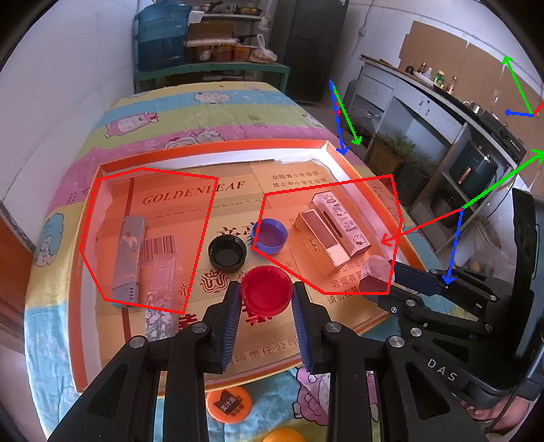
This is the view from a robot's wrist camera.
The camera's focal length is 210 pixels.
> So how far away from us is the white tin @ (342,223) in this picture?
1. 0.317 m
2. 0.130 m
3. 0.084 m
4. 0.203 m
4.
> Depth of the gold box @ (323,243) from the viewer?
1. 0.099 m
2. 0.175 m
2.
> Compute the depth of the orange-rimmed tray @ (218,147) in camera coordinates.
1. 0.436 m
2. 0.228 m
2.
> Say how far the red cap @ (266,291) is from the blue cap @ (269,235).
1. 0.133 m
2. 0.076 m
2.
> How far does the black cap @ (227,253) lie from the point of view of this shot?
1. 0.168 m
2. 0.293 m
1.
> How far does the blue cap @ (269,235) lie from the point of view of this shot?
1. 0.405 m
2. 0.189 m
2.
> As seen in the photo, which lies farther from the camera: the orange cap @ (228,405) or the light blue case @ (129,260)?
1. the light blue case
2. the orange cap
1.
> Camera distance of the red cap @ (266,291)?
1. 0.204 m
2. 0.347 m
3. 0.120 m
3.
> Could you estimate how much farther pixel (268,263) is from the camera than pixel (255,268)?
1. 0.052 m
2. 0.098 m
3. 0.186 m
1.
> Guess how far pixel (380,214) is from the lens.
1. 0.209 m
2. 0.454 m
1.
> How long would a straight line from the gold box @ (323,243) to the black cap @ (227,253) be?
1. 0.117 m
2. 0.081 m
2.
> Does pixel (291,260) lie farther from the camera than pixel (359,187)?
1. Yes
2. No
2.
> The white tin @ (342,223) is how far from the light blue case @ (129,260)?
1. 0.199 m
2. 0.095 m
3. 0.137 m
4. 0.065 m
1.
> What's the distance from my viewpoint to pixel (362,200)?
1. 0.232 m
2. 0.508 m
1.
